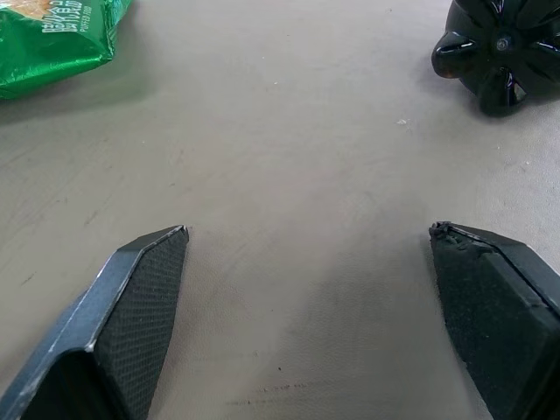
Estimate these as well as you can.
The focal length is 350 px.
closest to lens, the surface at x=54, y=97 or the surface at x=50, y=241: surface at x=50, y=241
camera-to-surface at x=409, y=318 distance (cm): 9.3
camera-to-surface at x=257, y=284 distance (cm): 9.9
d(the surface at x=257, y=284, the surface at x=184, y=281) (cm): 2.2
